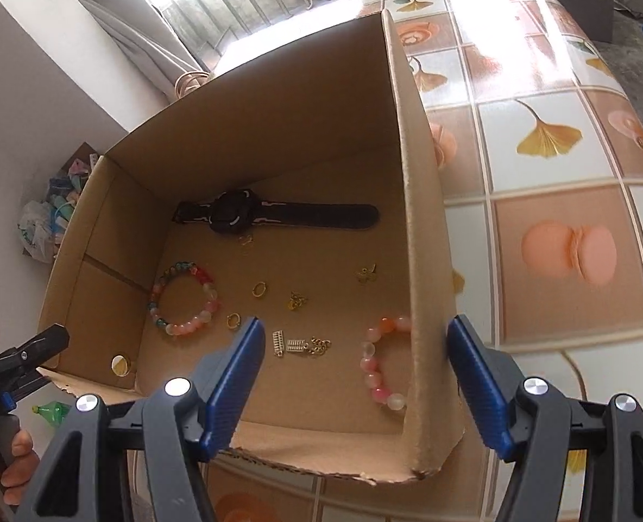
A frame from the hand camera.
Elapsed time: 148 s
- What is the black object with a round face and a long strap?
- A wristwatch
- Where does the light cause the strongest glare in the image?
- The strongest glare is on the shiny patterned surface near the top.
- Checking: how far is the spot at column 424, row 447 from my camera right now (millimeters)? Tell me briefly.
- The camera is 81 mm from the spot at column 424, row 447.
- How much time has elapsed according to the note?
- 148 seconds
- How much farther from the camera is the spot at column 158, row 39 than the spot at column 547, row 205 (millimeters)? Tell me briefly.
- Something like 682 mm.
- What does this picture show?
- Gripper jaws with blue pads are in front of an open cardboard box holding a black watch, beaded bracelets and small pieces of jewelry on a patterned surface.
